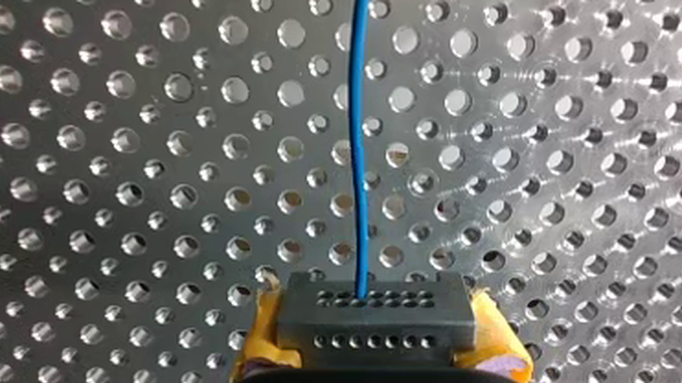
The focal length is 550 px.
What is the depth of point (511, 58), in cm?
19.6
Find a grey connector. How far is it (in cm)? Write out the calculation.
Pixel: (379, 308)
Edge pixels: (278, 320), (473, 320)
Apparent size = 473 − 278 = 195 px
True size ≈ 4.3 cm
Distance = focal length × true size / apparent size = 550 × 4.3 / 195 = 12.1 cm
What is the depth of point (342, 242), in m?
0.217
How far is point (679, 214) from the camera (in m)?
0.214
